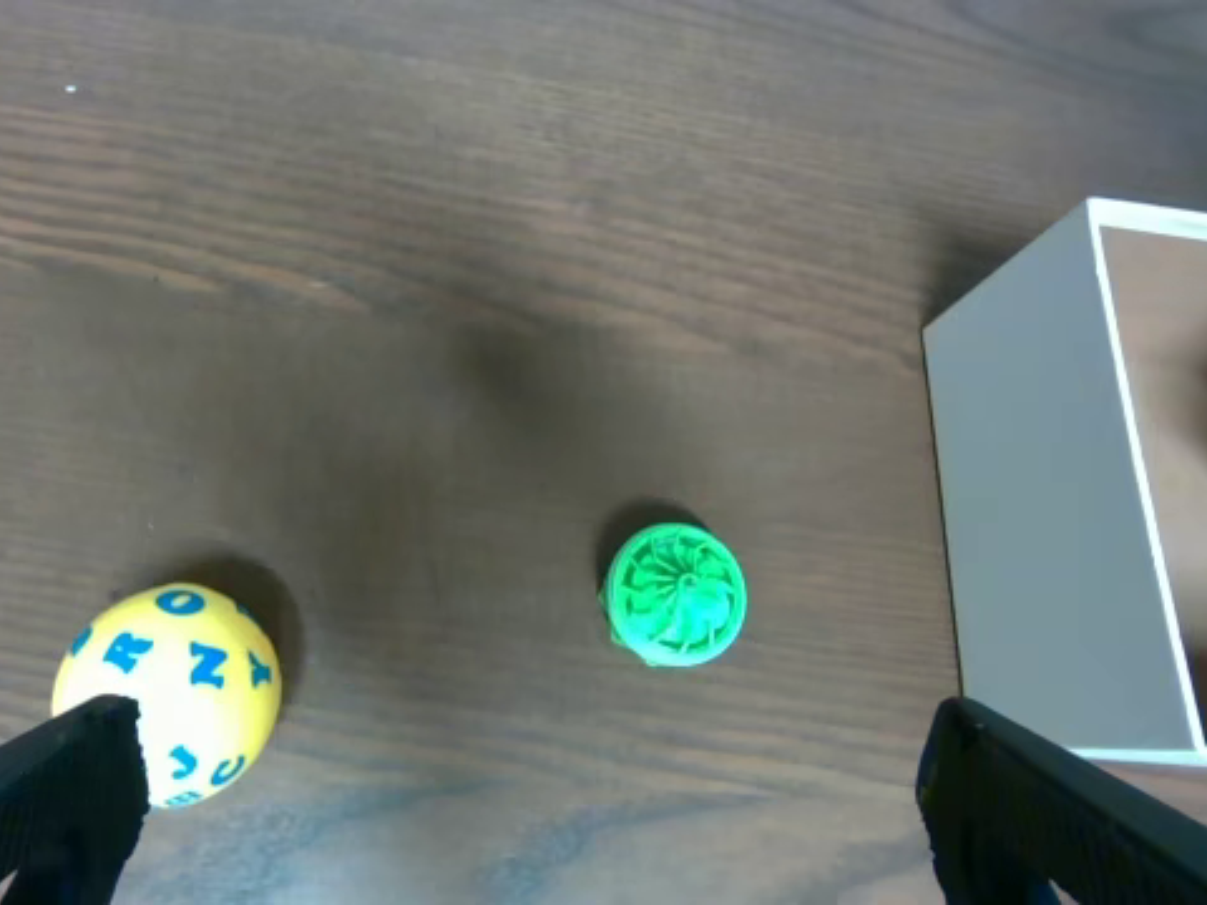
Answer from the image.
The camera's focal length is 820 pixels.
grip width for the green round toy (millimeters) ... 53
